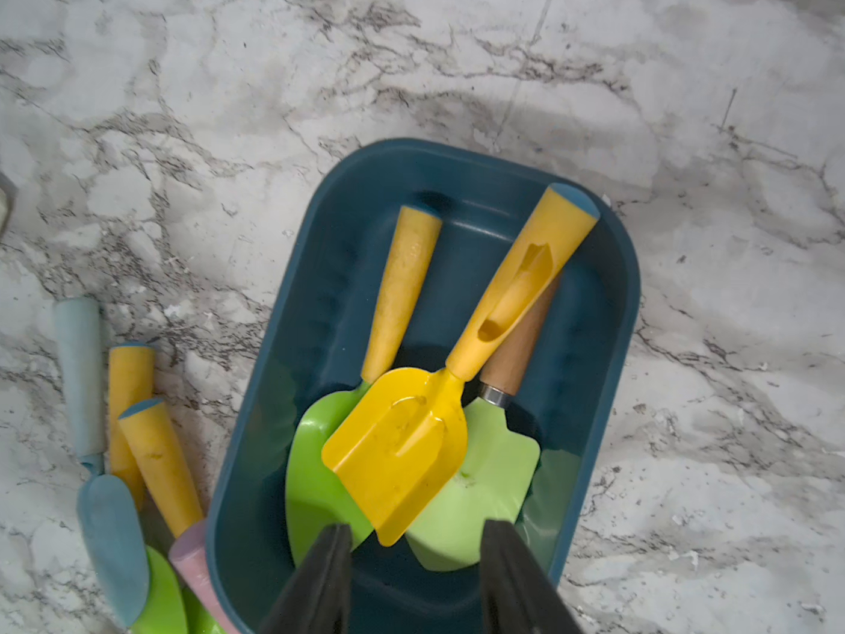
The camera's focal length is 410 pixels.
If you traced a finger across the picture starting from its right side, would it hit the yellow shovel after the yellow handle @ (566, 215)?
A: yes
B: no
A

Does the yellow shovel sit sideways between the yellow handle and the image's right edge?
A: no
B: yes
A

Taking image rows numbered from the top, is the row of the yellow handle minus the row of the yellow shovel negative or positive?
A: negative
B: positive
A

